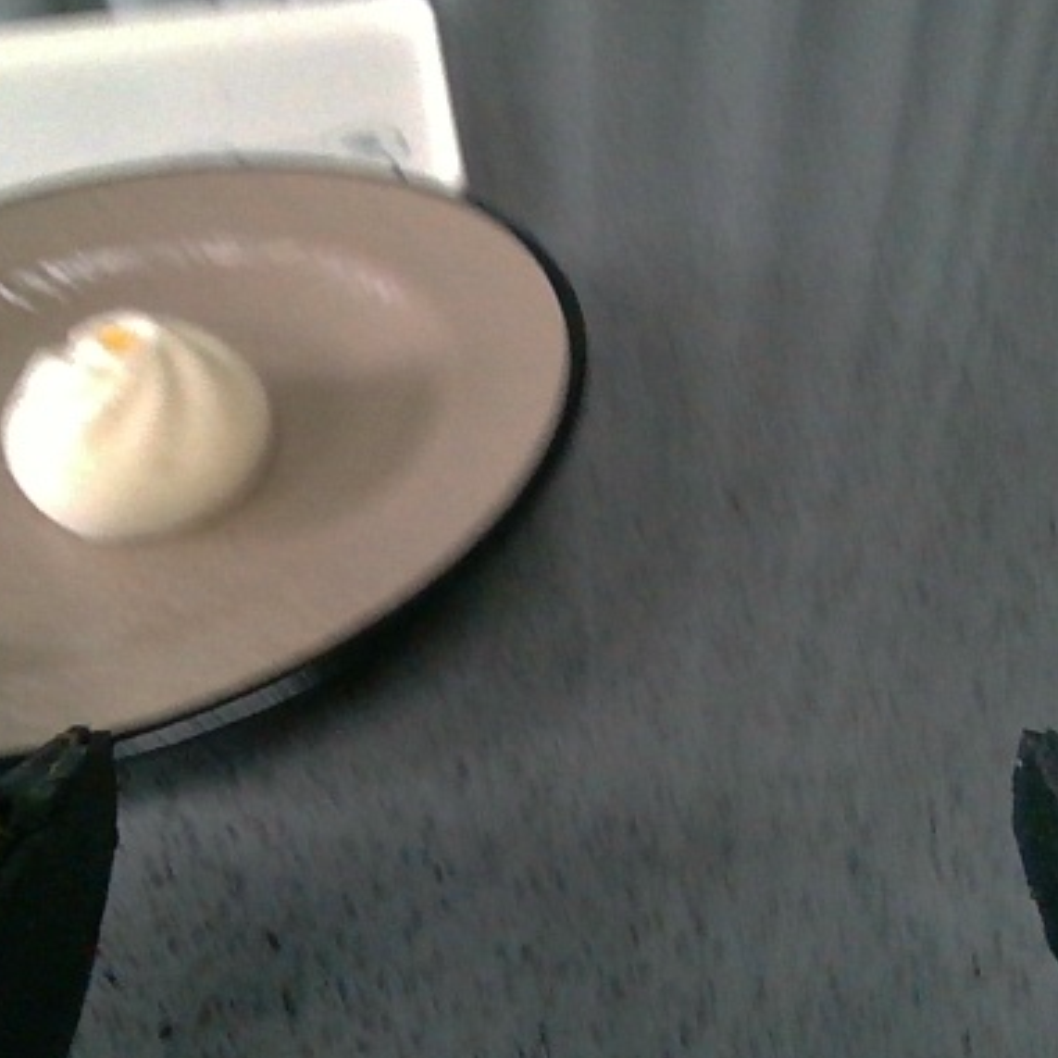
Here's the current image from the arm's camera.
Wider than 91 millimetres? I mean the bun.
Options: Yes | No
No

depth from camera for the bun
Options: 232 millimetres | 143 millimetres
232 millimetres

